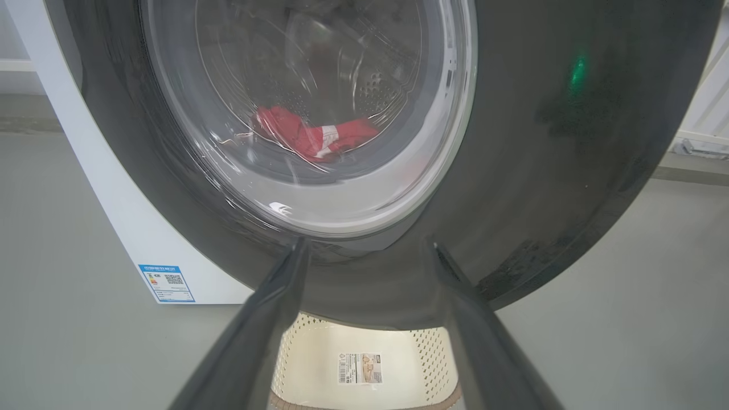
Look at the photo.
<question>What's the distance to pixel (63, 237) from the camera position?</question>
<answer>64.3 cm</answer>
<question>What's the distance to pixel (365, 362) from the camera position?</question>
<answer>48.6 cm</answer>
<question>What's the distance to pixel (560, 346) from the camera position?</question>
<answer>55.5 cm</answer>
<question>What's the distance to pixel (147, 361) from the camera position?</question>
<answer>45.6 cm</answer>
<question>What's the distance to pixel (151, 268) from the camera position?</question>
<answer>46.3 cm</answer>
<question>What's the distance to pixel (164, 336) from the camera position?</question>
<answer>49.3 cm</answer>
